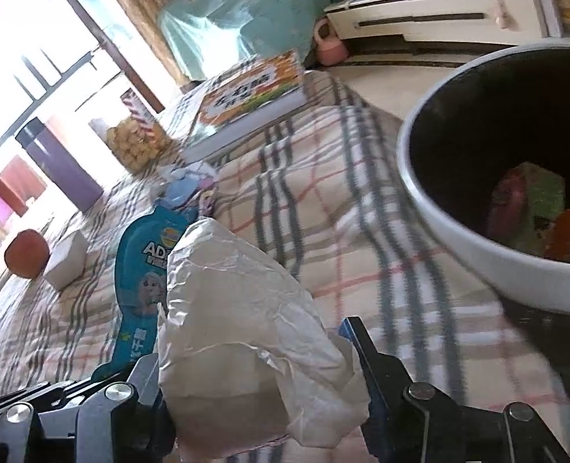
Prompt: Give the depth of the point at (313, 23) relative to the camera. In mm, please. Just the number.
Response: 1655

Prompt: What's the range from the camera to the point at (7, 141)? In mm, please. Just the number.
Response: 2874

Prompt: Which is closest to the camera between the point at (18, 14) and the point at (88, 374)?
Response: point at (88, 374)

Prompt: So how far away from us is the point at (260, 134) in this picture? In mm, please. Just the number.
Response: 356

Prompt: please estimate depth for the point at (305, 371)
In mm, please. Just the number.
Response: 80

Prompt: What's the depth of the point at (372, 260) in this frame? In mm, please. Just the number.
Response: 180

